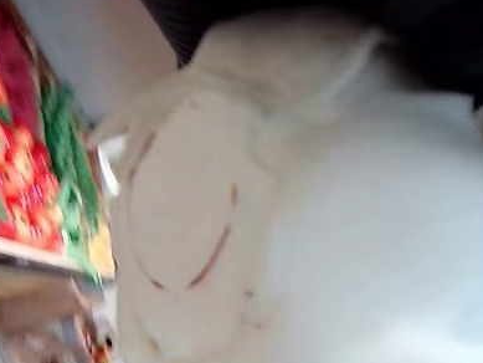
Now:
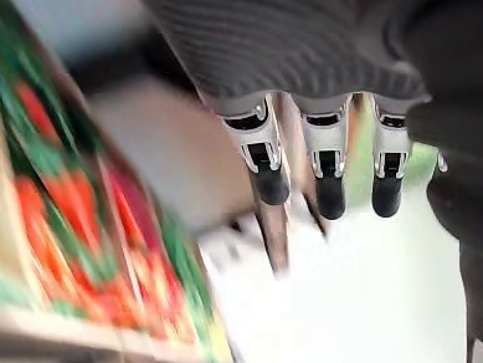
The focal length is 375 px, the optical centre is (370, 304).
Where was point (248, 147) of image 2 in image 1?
moved
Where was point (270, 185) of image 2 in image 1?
moved
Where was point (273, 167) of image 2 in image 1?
moved
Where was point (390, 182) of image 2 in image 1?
moved
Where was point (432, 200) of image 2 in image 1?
on the gripper
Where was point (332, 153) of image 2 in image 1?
moved
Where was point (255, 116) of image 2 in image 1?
moved
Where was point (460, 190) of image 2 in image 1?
on the gripper
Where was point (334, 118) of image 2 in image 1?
moved
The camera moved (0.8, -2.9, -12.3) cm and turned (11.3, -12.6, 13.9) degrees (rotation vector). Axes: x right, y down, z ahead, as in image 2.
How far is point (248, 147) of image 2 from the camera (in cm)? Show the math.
Match in image 1: it moved, so can't triangulate
Estimated depth ≈ 14.6 cm
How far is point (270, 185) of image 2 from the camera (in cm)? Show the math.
Match in image 1: it moved, so can't triangulate
Estimated depth ≈ 17.0 cm
